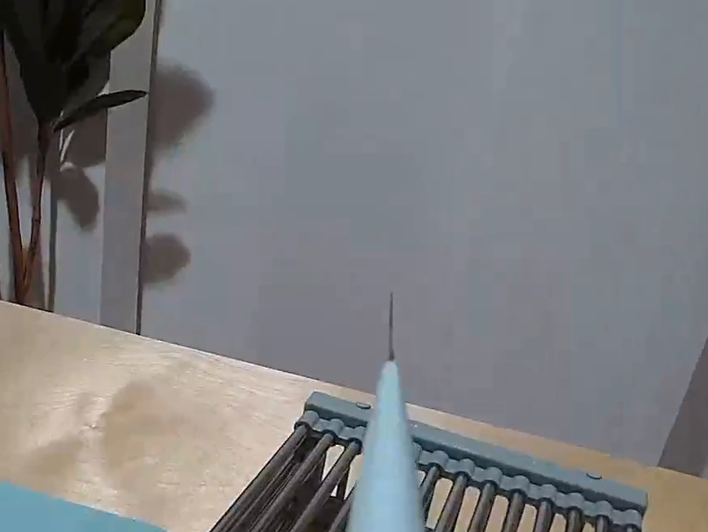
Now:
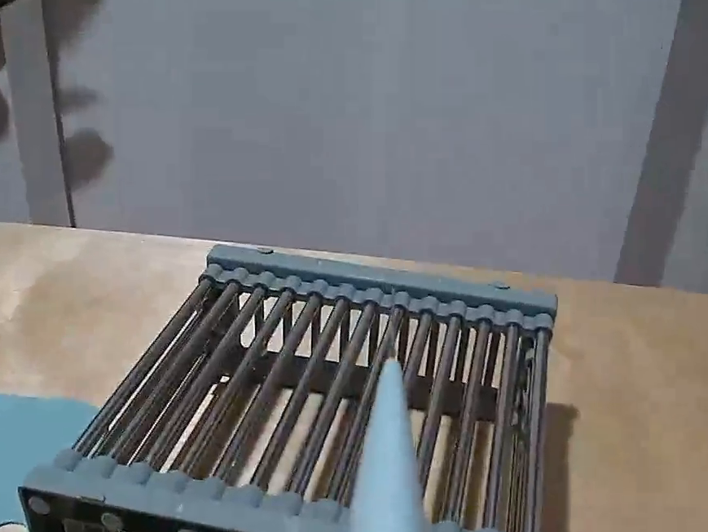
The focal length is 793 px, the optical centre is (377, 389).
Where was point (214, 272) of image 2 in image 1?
[311, 420]
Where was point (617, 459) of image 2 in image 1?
out of view
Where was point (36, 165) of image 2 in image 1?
[115, 259]
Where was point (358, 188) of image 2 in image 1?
[420, 327]
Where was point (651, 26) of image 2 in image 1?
out of view
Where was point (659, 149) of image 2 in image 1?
out of view
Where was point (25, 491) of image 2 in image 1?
out of view
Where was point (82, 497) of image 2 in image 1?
out of view
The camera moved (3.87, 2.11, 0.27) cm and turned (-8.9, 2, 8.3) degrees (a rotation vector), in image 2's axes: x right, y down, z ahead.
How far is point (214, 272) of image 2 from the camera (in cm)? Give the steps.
Same point in image 1: (311, 420)
Lens distortion: small
With the camera's turn undone = (311, 420) rotated by (8.9, -2, -8.3) degrees = (279, 308)
Shift in x = 279 - 214 = 65 px
Pixels from centre = 279 - 377 = -98 px
Depth = (focal length * move right - pixels from centre * move ahead) / shift = (793 * 3.87 - (-98) * 0.27) / 65 = (3068.91 - (-26.46)) / 65 = 3095.37 / 65 = 47.6 cm
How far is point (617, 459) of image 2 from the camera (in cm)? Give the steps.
Same point in image 1: out of view, so can't triangulate
Estimated depth ≈ 49.0 cm
